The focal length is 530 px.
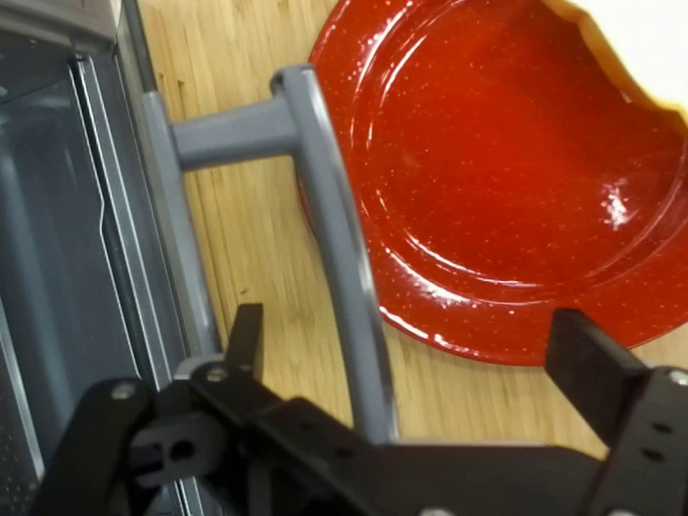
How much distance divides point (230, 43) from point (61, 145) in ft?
0.420

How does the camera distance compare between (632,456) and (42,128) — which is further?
(42,128)

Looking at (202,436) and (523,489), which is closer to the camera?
(523,489)

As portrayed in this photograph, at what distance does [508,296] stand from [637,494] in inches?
9.59

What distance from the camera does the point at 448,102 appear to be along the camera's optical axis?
31.5 cm

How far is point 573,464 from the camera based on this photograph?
94mm

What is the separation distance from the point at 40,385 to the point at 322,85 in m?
0.287

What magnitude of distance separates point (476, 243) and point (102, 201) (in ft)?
0.709

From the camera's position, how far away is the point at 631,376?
0.129 metres

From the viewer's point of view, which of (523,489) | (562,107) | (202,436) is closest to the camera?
(523,489)

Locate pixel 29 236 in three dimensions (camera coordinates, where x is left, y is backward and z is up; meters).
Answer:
(0.213, -0.345, 0.014)

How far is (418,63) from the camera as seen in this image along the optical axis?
317 mm

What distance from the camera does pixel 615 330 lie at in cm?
29.3

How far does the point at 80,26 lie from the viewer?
0.266 m

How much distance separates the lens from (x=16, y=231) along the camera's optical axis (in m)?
0.343

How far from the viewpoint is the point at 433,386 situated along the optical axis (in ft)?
1.109

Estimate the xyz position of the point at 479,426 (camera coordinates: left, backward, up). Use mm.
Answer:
(-84, -334, -105)

